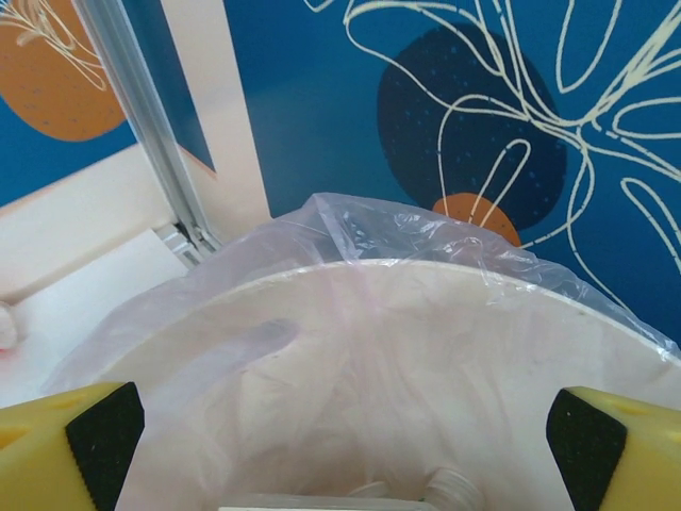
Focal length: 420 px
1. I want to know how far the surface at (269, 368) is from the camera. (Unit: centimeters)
21.4 centimeters.
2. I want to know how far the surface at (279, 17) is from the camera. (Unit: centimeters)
25.7 centimeters.
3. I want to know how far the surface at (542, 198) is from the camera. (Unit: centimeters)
18.9 centimeters.
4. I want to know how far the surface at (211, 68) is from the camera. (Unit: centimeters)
36.3 centimeters.
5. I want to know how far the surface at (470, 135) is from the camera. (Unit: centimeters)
19.9 centimeters.
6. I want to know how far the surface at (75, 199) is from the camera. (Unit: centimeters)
54.0 centimeters.
